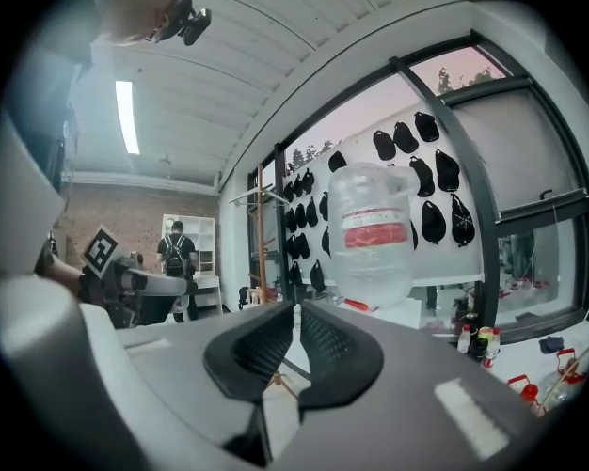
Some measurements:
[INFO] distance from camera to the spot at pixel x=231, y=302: 2.24 m
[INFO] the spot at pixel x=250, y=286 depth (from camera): 2.20 m
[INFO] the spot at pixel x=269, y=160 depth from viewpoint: 2.03 m
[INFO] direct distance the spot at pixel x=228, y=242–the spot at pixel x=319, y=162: 1.97 m
